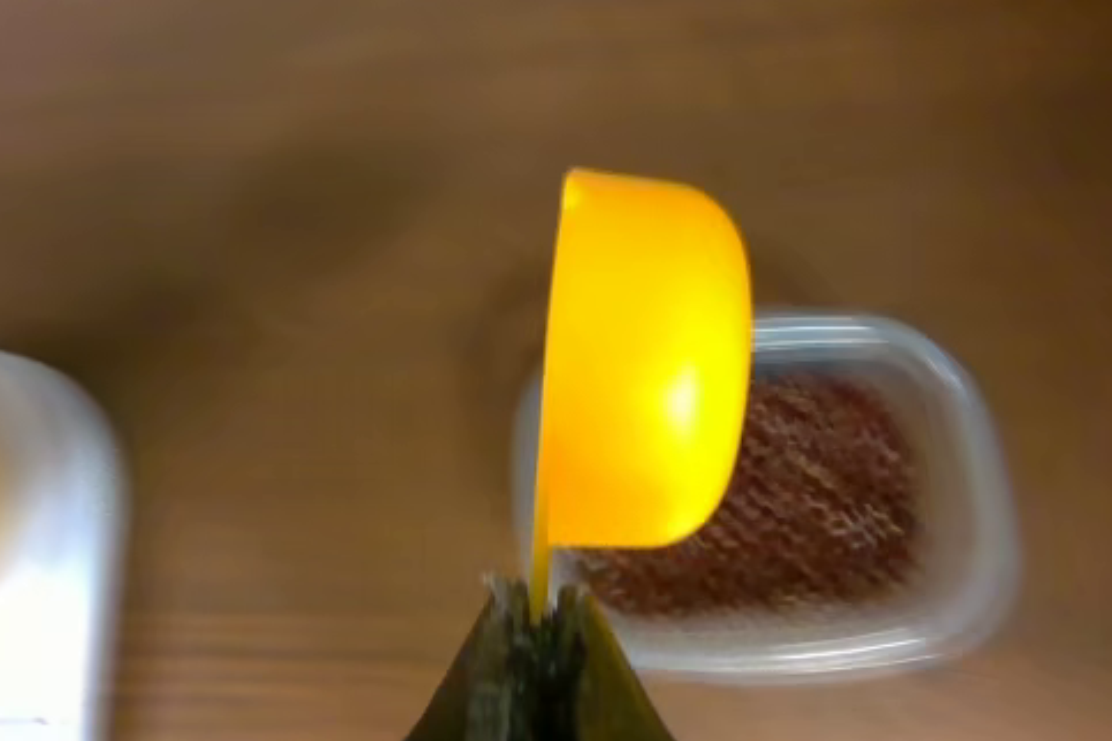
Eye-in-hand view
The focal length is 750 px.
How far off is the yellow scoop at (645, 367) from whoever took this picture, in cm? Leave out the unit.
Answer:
10.1
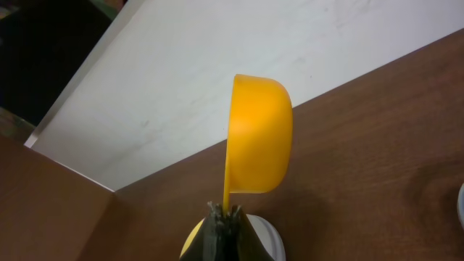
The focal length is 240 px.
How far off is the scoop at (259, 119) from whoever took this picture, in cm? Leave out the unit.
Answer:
10.1
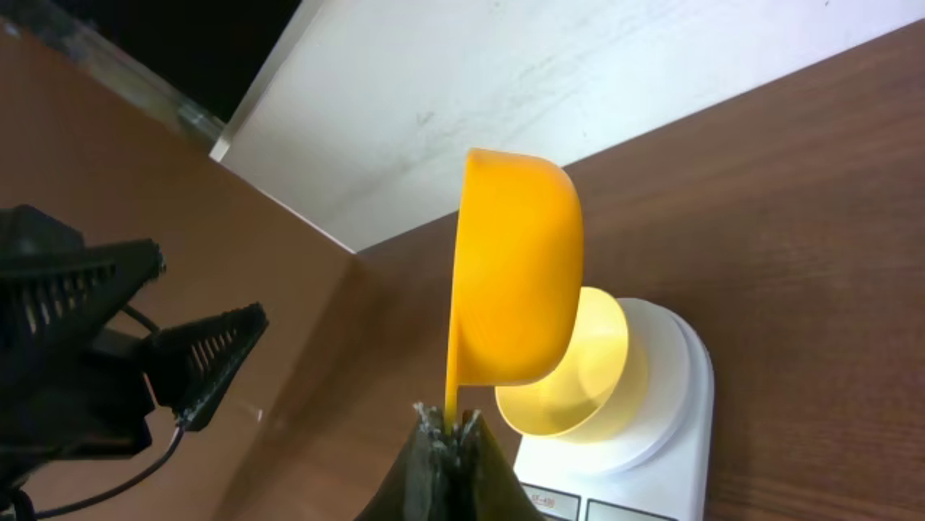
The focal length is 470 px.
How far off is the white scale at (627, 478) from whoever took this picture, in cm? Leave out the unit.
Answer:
31.7
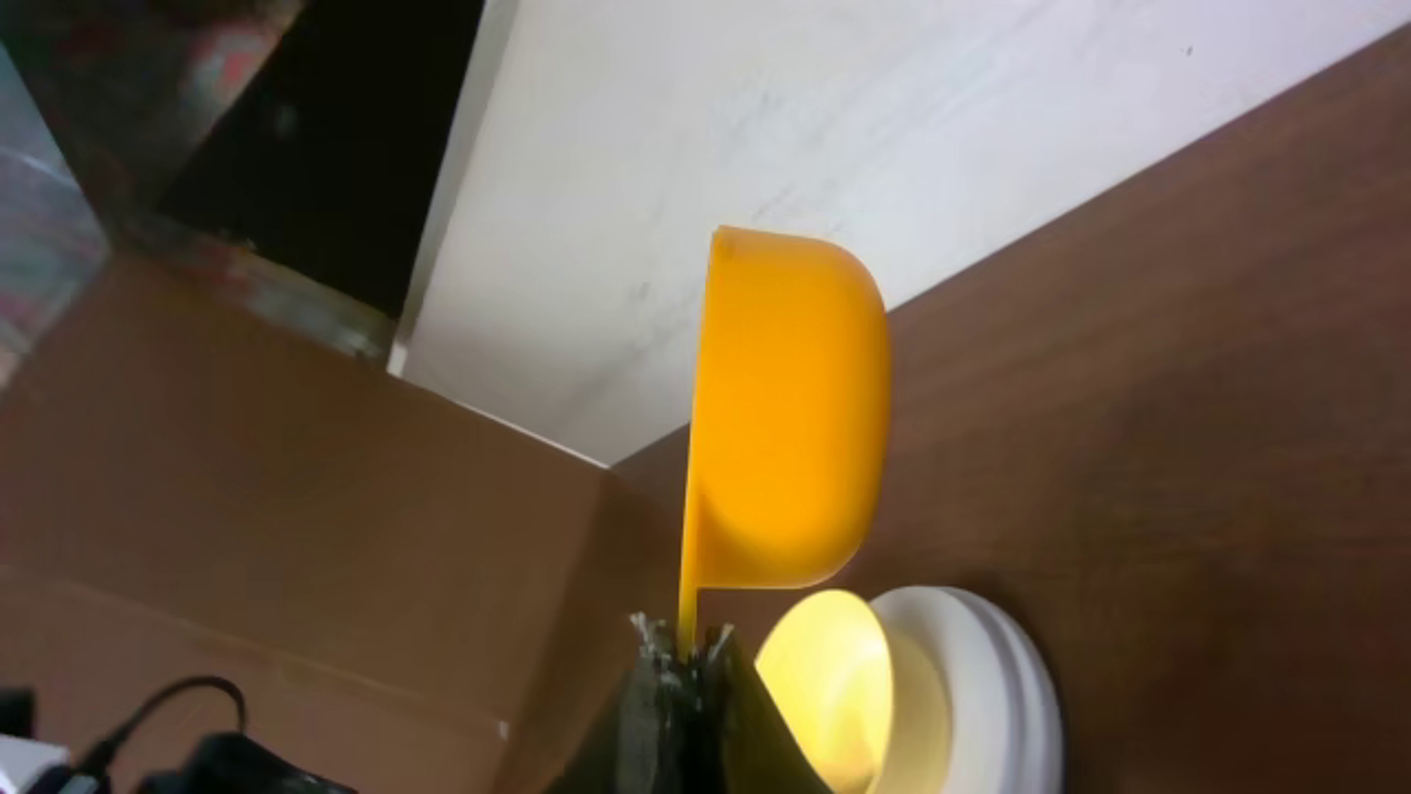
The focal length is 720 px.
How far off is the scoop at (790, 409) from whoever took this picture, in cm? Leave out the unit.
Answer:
10.1
